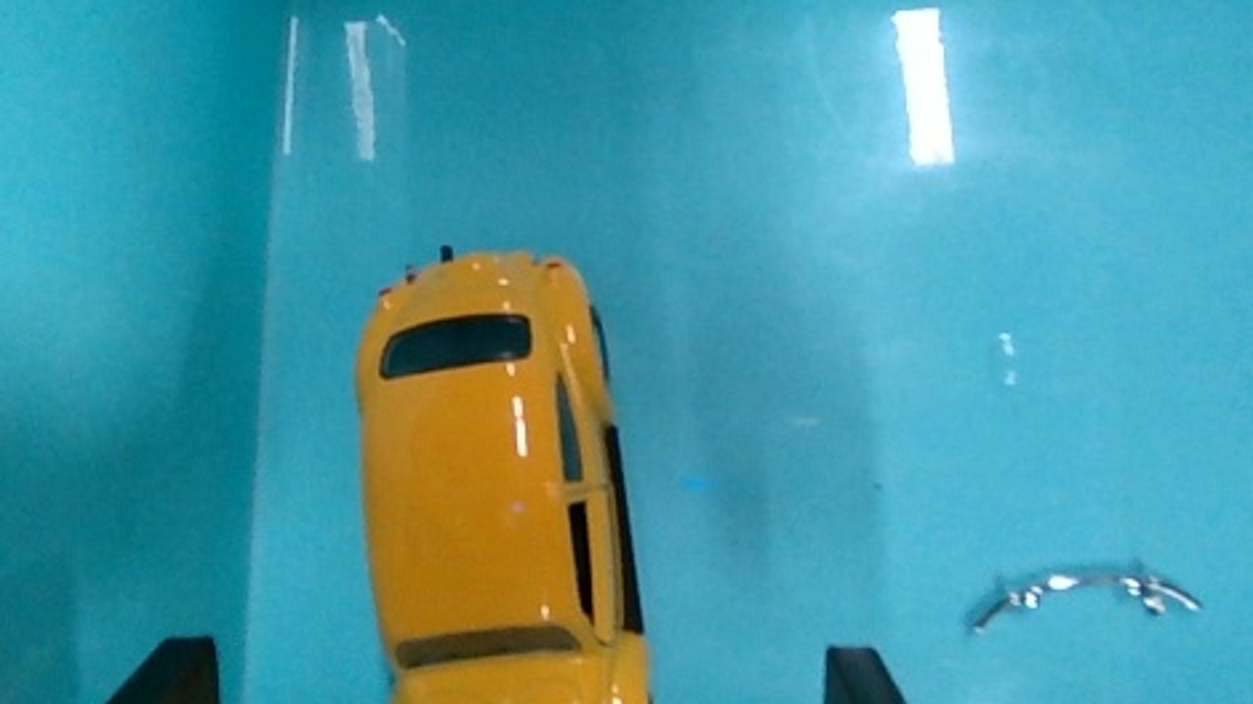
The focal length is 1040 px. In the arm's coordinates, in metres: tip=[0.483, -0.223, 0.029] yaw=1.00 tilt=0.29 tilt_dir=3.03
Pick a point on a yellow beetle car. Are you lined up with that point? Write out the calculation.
Yellow beetle car: at (499, 534)
Spot straight below the gripper: (534, 662)
Gap right in the image ≈ -0.004 m
Gap up in the image ≈ 0.021 m
Image right, in the arm's axes = (cos(yaw), sin(yaw)) = (cos(1.00), sin(1.00)) = (0.540, 0.841)
Image up, in the arm's axes = (-sin(yaw), cos(yaw)) = (-0.841, 0.540)
Move = gap right × image right + gap up × image up = -0.004 × (0.540, 0.841) + 0.021 × (-0.841, 0.540) = (-0.020, 0.008) m
Goal = tip + move = (0.483, -0.223) + (-0.020, 0.008) = (0.463, -0.215) m
Length of the move = √((-0.020)² + 0.008²) = 0.022 m
Lined up (within 0.02 m)? 0.022 ≥ 0.02, so no
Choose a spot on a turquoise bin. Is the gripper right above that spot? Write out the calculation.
Turquoise bin: at (945, 28)
Spot straight below the gripper: (534, 662)
Gap right in the image ≈ 0.078 m
Gap up in the image ≈ 0.117 m
Image right, in the arm's axes = (cos(yaw), sin(yaw)) = (cos(1.00), sin(1.00)) = (0.540, 0.841)
Image up, in the arm's axes = (-sin(yaw), cos(yaw)) = (-0.841, 0.540)
Move = gap right × image right + gap up × image up = 0.078 × (0.540, 0.841) + 0.117 × (-0.841, 0.540) = (-0.056, 0.129) m
Goal = tip + move = (0.483, -0.223) + (-0.056, 0.129) = (0.427, -0.094) m
Length of the move = √((-0.056)² + 0.129²) = 0.141 m
Lined up (within 0.02 m)? 0.141 ≥ 0.02, so no
